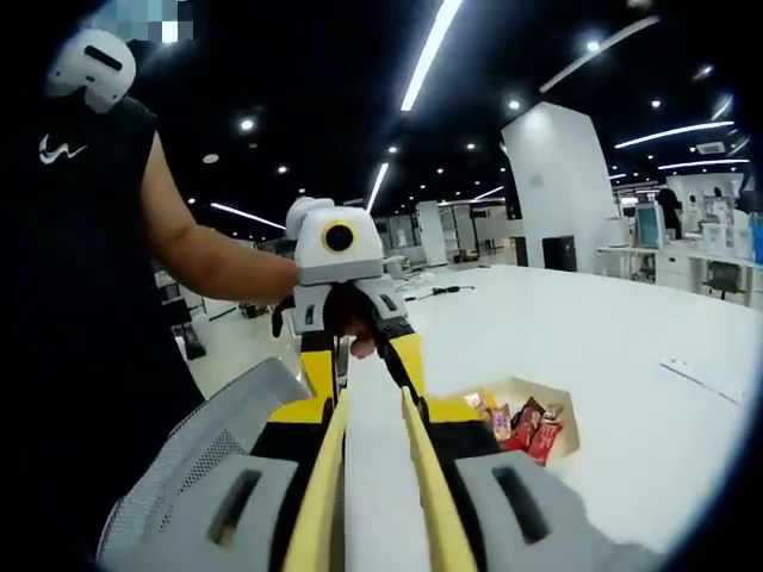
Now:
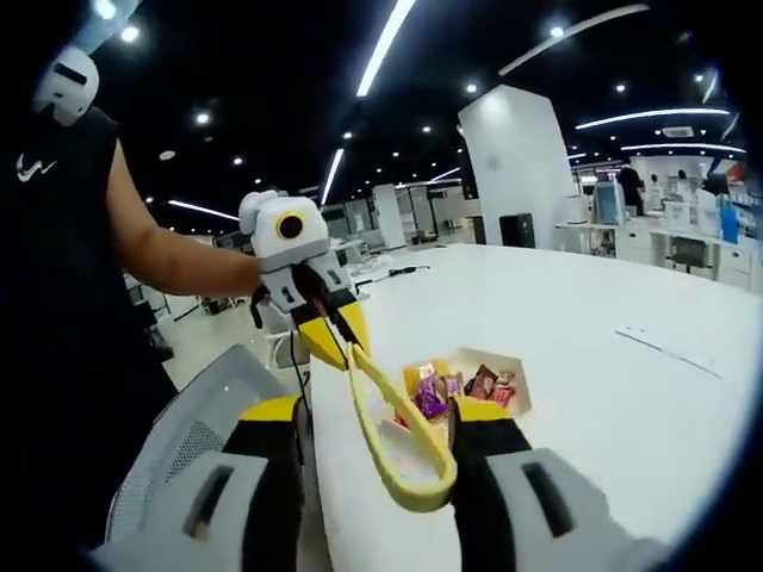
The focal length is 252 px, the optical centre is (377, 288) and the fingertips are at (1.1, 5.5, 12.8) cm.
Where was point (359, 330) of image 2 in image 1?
[414, 373]
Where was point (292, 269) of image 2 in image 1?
[337, 287]
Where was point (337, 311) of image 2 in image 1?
[389, 343]
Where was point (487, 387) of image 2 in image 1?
[534, 422]
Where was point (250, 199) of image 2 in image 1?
[300, 204]
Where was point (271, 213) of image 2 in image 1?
[318, 220]
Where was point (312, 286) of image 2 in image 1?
[361, 309]
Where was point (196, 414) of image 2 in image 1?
[222, 425]
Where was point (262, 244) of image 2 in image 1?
[306, 254]
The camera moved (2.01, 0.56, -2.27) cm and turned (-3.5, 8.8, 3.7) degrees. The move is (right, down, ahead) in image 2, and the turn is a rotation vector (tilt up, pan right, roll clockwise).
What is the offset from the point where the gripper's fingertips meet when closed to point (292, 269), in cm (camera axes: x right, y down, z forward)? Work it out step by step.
In image 1: (337, 287)
Lens distortion: too large to triangulate
Depth ≈ 24.6 cm
Right of the camera ≈ -8.7 cm
Down from the camera ≈ -1.9 cm
Offset = (right, down, depth) - fingertips = (-8.7, -1.9, 24.6) - (1.1, 5.5, 12.8) = (-9.8, -7.4, 11.8) cm
Would closing now pinch that exact spot? no
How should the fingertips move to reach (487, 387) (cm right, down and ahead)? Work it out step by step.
In image 1: (534, 422)
Lens distortion: too large to triangulate
Depth ≈ 31.1 cm
Right of the camera ≈ 15.4 cm
Down from the camera ≈ 13.9 cm
Offset = (right, down, depth) - fingertips = (15.4, 13.9, 31.1) - (1.1, 5.5, 12.8) = (14.3, 8.4, 18.3) cm
Would closing now pinch that exact spot? no
